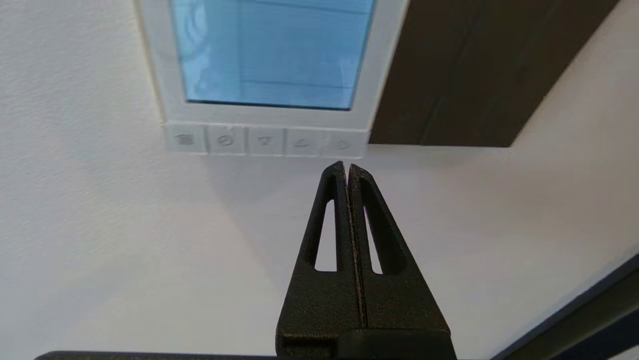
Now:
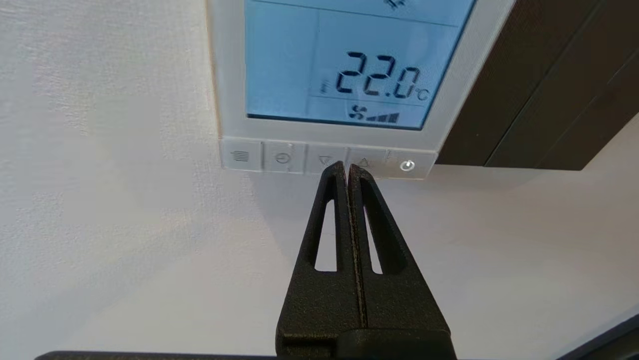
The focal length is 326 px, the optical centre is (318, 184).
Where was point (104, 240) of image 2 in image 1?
[67, 230]
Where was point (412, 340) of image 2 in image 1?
on the gripper
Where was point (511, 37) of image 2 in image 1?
[421, 23]
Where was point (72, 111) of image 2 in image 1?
[22, 101]
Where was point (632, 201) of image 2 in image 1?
[563, 176]
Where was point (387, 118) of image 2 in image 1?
[317, 100]
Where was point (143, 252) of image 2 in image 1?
[106, 240]
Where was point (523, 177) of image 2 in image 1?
[460, 156]
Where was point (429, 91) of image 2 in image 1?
[352, 73]
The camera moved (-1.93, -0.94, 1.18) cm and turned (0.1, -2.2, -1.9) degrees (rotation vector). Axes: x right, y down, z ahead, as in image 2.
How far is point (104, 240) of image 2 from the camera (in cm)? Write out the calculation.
Match in image 1: (67, 230)
Lens distortion: small
With the camera's turn undone = (67, 230) rotated by (-0.1, 2.2, 1.9) degrees = (85, 221)
Disparity in x = 85 − 104 = -19 px
Pixels from centre = 85 − 318 = -233 px
Depth = (focal length × move right − pixels from centre × move ahead) / disparity = (326 × (-1.93) − (-233) × 1.18) / (-19) = (-629.18 − (-274.94)) / (-19) = -354.24 / (-19) = 18.6 cm
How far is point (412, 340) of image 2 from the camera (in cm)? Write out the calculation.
Match in image 1: it moves with the camera, so can't triangulate
Estimated depth ≈ 6.8 cm
